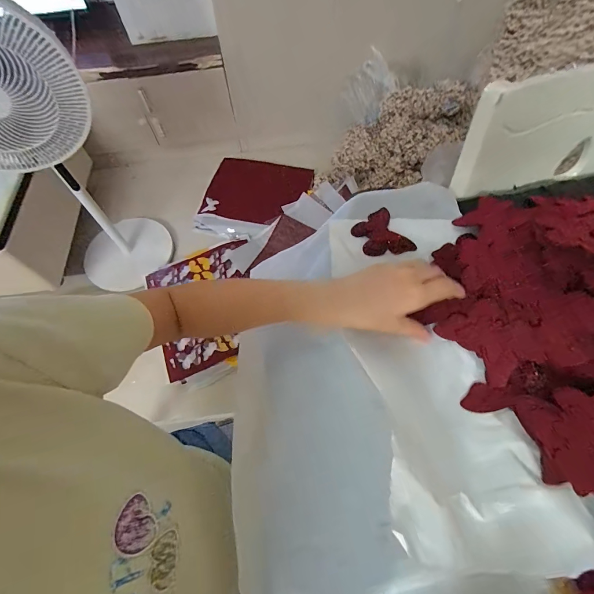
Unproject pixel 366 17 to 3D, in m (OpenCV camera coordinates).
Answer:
(0.267, -1.078, 1.251)

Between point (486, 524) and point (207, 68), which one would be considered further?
point (207, 68)

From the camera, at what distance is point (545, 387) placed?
1.124 feet

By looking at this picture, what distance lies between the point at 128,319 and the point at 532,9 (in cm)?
134.6

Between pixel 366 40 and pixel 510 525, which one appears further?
pixel 366 40

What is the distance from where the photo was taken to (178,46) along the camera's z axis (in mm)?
1171

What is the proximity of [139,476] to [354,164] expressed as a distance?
1194 mm

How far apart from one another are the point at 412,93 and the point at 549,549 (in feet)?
4.061

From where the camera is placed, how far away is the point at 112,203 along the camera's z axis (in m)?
1.322

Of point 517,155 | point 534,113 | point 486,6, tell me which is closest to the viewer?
point 534,113

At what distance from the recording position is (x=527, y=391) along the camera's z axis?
0.346 m

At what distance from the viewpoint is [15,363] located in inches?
8.41

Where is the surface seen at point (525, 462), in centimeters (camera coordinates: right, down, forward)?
(22.3, 16.1, 31.6)

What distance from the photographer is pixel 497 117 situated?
16.76 inches

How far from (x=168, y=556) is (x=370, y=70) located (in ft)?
4.945

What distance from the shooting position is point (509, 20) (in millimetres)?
973

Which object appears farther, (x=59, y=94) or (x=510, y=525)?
(x=59, y=94)

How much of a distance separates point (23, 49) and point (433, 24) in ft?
4.403

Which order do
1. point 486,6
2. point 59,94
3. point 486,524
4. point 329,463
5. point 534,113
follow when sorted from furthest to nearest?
1. point 486,6
2. point 59,94
3. point 534,113
4. point 329,463
5. point 486,524

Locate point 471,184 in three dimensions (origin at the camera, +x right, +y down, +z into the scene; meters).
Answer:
(0.273, -0.176, 0.508)

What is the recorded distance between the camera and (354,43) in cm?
135.1

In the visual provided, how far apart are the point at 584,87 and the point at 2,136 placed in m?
1.066

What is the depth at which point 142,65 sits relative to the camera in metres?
1.194
